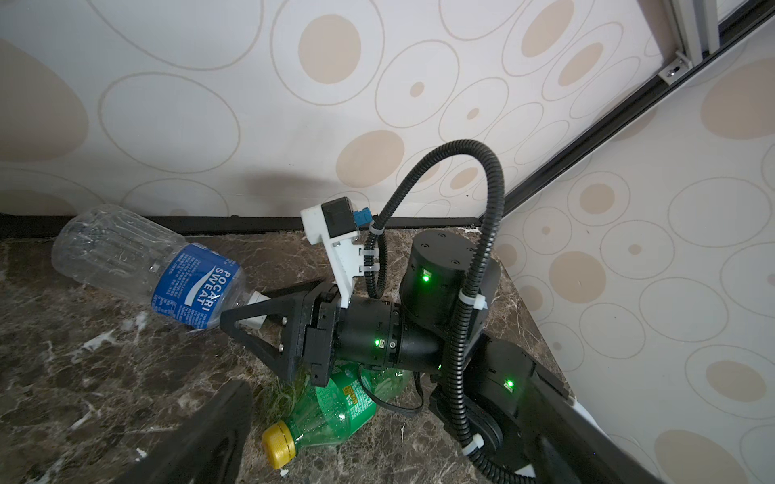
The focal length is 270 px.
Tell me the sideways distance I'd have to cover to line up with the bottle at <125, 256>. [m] 0.205 to the left
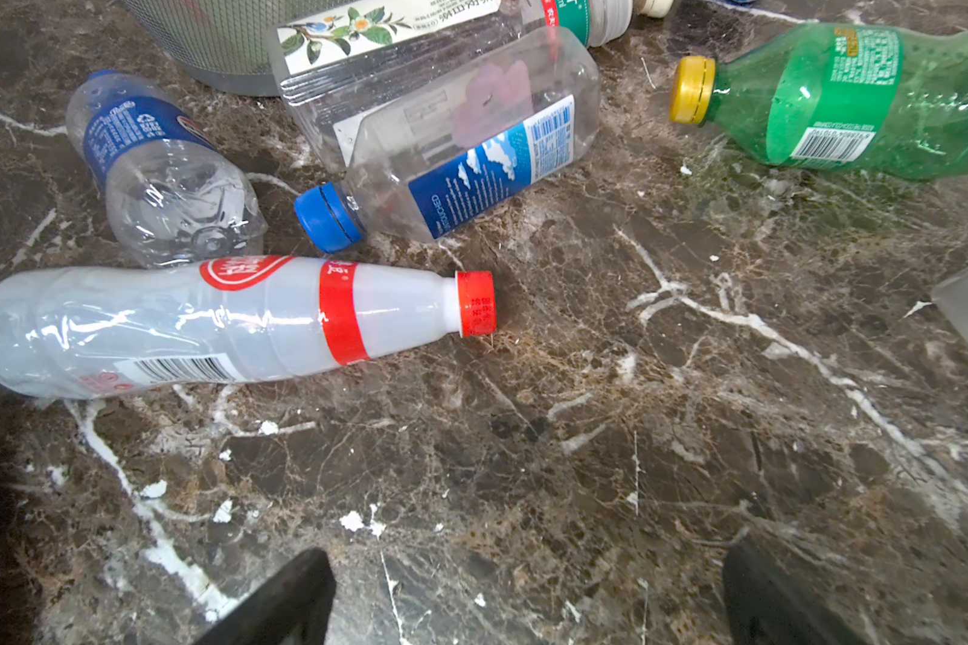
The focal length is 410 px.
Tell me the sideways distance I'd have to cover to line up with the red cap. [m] 0.021 to the left
